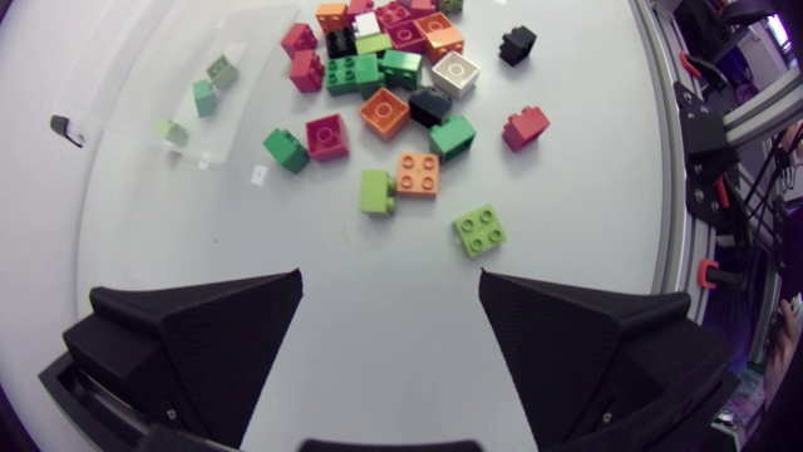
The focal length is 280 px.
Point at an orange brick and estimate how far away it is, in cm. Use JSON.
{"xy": [417, 177], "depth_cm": 21.8}
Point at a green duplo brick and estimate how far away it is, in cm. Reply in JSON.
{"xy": [399, 64], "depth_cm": 22.2}
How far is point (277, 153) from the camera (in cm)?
22.3
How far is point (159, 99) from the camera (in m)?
0.26
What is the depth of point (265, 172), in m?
0.26
